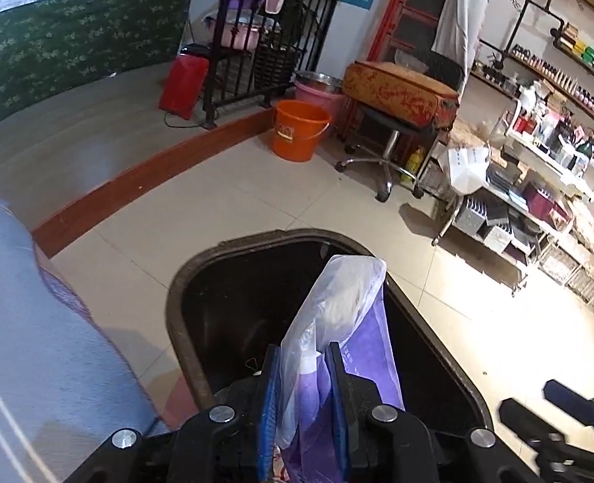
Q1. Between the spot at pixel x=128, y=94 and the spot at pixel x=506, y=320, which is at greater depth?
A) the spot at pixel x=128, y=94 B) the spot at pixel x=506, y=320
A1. A) the spot at pixel x=128, y=94

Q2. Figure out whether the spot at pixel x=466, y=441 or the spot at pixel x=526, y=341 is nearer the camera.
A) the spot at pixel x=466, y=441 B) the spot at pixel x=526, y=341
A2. A) the spot at pixel x=466, y=441

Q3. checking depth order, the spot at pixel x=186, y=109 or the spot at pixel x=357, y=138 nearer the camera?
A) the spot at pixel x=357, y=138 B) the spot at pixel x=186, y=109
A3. B) the spot at pixel x=186, y=109

